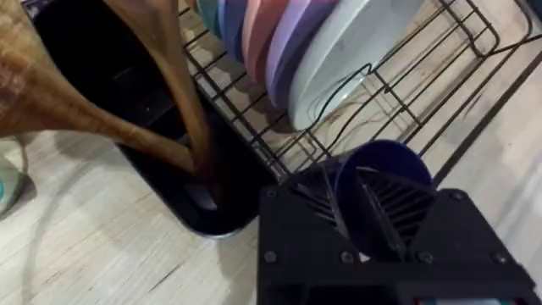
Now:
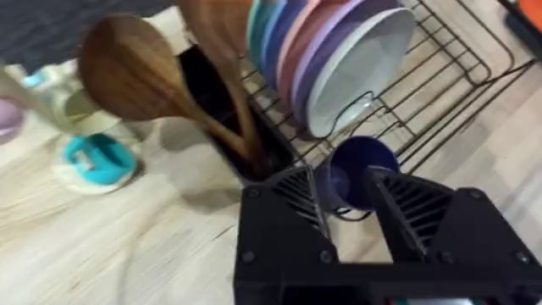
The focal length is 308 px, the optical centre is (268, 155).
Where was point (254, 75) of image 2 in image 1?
[205, 37]
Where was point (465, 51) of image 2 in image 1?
[472, 11]
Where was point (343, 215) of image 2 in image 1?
hidden
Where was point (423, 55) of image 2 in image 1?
[426, 15]
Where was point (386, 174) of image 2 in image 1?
on the gripper
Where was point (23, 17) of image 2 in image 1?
out of view
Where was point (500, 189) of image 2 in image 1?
[507, 181]
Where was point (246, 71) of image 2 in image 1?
[192, 32]
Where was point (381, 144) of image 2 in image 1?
[412, 155]
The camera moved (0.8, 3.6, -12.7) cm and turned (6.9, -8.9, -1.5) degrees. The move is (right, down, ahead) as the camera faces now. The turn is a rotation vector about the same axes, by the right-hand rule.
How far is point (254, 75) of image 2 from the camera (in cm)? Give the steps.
Match in image 1: (205, 37)
Lens distortion: small
Corrected for the turn = (205, 37) rotated by (-6.9, 8.9, 1.5) degrees = (258, 79)
Disparity in x = 258 - 254 = 4 px, too small to triangulate
Depth by eye ~ 45.2 cm
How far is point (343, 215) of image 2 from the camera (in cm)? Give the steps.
Match in image 1: hidden, so can't triangulate
Depth by eye ~ 39.9 cm
